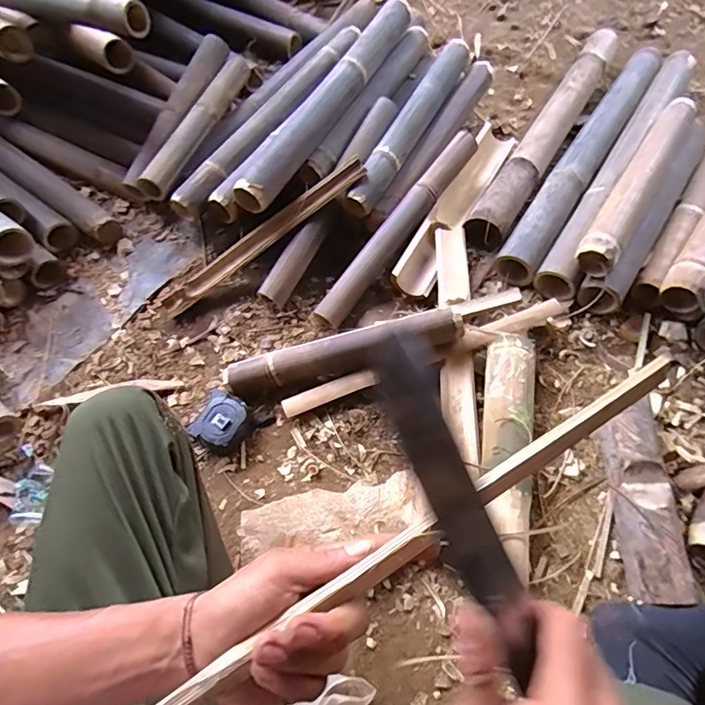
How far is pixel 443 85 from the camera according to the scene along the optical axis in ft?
3.15

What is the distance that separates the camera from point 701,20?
46.10 inches

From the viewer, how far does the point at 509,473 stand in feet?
0.99

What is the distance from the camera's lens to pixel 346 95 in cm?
89.9

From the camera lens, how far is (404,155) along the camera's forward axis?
89.7cm

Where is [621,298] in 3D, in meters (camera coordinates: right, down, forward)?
(0.435, -0.087, 0.734)

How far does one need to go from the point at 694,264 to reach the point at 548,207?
25.4 centimetres

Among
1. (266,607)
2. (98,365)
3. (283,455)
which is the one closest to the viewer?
(266,607)

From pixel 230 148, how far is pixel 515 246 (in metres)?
0.55

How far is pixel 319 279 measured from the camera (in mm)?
895

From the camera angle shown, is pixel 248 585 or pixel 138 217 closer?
pixel 248 585

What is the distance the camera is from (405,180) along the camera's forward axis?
0.89 metres

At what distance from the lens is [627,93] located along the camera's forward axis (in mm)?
972

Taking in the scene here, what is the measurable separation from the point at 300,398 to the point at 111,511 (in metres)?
0.34

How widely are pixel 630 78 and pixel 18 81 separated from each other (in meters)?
1.26

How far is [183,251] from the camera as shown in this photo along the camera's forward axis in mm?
928

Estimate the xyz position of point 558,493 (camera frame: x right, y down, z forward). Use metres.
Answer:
(0.298, 0.203, 0.662)

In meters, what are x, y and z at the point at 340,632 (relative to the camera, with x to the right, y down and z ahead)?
(-0.006, 0.156, 0.262)

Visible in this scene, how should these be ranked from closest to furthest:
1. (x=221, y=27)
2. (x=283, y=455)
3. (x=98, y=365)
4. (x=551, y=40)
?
(x=283, y=455) < (x=98, y=365) < (x=221, y=27) < (x=551, y=40)

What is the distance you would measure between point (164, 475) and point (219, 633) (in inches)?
8.98

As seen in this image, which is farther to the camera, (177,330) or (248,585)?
(177,330)

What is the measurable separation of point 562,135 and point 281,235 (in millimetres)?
625

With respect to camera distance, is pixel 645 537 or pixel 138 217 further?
pixel 138 217
